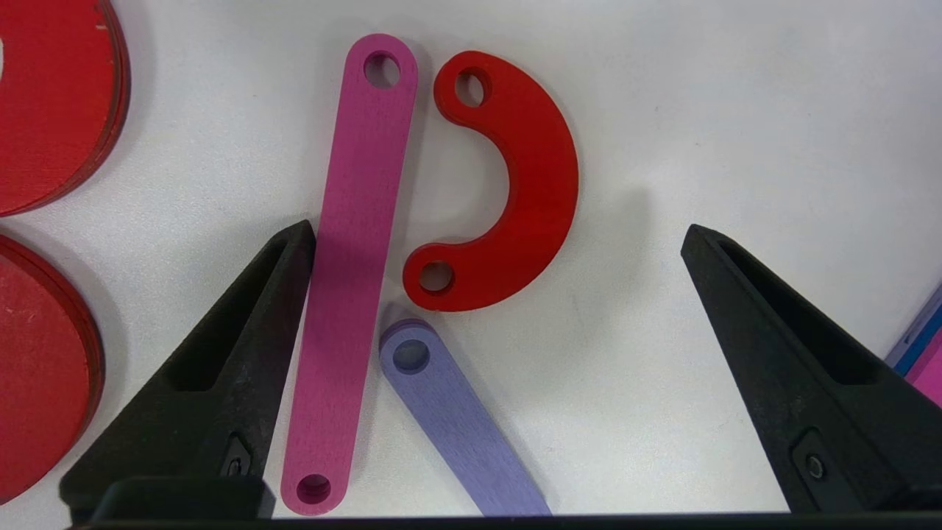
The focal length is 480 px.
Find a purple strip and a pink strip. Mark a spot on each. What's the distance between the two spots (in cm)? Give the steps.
Purple strip: at (460, 431), depth ≈ 14.0 cm
Pink strip: at (352, 271), depth ≈ 12.5 cm
Difference across the image ≈ 5.5 cm
Depth difference = 14.0 − 12.5 = 1.5 cm
Total distance = √(difference across the image² + depth difference²) = √(5.5² + 1.5²) = 5.7 cm
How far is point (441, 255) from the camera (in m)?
0.129
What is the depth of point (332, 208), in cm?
12.2
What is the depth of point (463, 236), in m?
0.136
